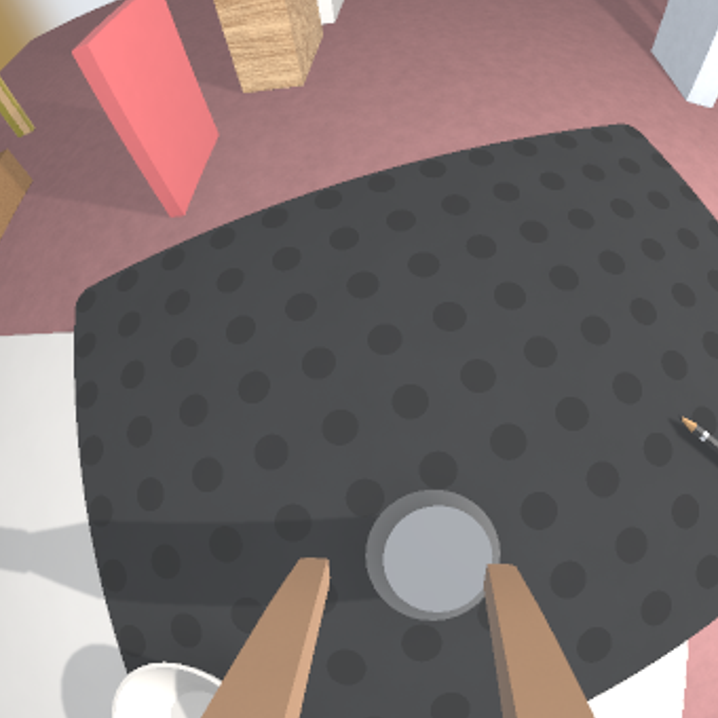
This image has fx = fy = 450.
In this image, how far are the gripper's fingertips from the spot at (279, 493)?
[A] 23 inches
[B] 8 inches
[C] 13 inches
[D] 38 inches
B
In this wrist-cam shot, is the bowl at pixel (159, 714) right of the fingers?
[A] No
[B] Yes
A
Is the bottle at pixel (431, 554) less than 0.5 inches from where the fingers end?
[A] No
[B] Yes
A
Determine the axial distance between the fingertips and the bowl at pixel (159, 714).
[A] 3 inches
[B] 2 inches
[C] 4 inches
B
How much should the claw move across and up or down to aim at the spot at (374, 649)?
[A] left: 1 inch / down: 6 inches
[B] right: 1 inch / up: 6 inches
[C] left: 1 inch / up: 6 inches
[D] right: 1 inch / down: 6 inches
A
